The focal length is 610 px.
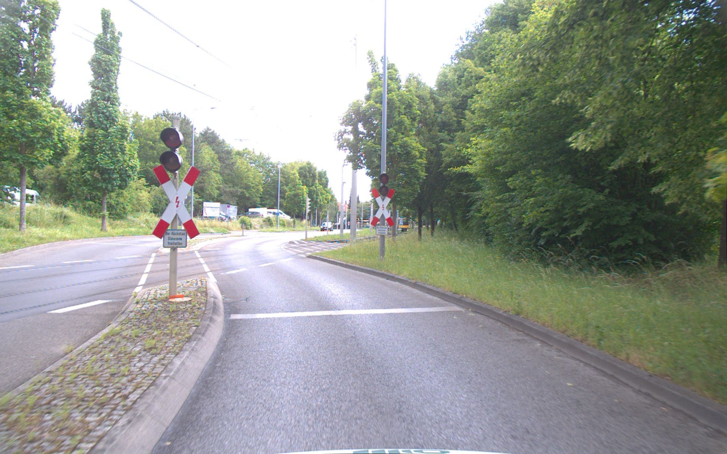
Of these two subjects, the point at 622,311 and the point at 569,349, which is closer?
the point at 569,349

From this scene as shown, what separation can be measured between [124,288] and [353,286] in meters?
5.27

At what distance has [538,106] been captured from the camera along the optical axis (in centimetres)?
1443

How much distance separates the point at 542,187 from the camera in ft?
50.7

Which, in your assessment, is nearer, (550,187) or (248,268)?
(550,187)

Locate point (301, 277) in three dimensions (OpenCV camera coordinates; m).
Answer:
(-1.90, 1.43, 17.02)

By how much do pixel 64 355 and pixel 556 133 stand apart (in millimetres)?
13464

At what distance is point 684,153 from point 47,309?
1096cm

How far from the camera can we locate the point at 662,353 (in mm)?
5895

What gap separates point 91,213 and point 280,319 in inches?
1740

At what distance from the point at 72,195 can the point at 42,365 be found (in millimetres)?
46388

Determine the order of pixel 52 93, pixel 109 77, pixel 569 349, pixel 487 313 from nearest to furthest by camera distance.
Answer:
pixel 569 349 < pixel 487 313 < pixel 52 93 < pixel 109 77

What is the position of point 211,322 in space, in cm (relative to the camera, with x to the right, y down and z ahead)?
(-220, 131, 847)

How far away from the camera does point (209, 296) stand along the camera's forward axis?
11.3 m

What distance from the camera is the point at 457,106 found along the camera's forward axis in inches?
1511

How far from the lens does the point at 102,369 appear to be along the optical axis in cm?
566

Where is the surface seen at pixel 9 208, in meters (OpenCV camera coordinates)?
(-22.75, -0.89, 38.65)

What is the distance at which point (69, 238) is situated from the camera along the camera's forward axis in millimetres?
30539

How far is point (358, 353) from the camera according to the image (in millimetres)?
7195

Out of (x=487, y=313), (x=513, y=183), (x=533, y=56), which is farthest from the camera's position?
(x=513, y=183)

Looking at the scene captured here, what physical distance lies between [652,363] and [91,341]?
614cm

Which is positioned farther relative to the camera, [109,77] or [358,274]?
[109,77]

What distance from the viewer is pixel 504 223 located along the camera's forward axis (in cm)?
2193
